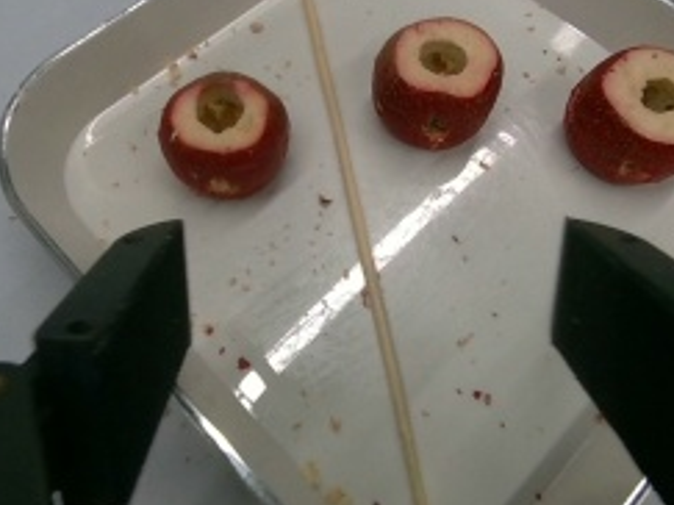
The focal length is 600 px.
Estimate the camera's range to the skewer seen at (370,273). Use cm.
13.7 cm

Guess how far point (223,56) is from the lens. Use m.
0.159 m

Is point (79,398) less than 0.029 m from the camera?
no

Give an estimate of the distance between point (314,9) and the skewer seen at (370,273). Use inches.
3.1 in

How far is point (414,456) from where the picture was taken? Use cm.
12.2 cm

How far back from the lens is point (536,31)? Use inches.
6.6 in

